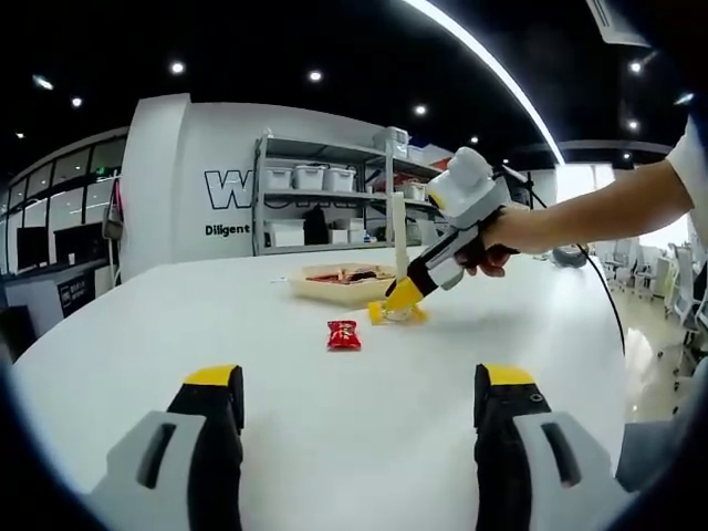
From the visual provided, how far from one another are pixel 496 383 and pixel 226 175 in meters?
2.874

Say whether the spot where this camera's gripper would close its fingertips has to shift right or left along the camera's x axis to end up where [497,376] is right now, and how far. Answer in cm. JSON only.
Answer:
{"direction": "right", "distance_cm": 6.4}

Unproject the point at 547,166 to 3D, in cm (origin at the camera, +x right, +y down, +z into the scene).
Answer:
(432.3, -222.6, 367.7)

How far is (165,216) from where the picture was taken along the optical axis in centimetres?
171.2

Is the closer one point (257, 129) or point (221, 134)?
point (221, 134)

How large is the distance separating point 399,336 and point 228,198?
268.5 cm

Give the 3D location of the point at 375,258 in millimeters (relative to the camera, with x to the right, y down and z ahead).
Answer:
(65, -20, 890)

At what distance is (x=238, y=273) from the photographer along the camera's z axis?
0.576m

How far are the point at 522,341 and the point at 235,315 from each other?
35.7 centimetres

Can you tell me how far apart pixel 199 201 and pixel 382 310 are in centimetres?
266.3

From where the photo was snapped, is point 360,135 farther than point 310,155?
Yes

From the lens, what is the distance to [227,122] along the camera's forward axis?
2.108 m

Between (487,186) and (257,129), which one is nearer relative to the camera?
(487,186)

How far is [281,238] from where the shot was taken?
220.6 cm

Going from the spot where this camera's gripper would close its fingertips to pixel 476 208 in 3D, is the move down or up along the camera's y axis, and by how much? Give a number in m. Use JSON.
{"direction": "up", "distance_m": 0.107}

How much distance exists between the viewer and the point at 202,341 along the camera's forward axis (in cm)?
20.1

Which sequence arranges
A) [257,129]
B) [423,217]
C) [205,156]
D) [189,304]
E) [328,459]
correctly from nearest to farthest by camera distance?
[328,459]
[189,304]
[205,156]
[257,129]
[423,217]

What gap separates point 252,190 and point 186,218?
0.857 meters

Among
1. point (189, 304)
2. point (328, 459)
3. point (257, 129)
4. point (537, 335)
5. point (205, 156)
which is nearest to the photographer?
point (328, 459)

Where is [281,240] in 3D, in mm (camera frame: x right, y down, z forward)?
(-758, -227, 2206)

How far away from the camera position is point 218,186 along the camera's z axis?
2201mm

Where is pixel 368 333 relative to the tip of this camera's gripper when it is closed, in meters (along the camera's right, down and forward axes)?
(0.014, 0.026, 0.123)

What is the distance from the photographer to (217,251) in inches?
90.13

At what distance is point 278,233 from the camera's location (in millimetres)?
2180

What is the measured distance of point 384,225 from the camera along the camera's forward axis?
3.258 meters

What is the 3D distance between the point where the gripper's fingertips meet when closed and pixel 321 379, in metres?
0.060

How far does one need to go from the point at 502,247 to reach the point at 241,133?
9.790 ft
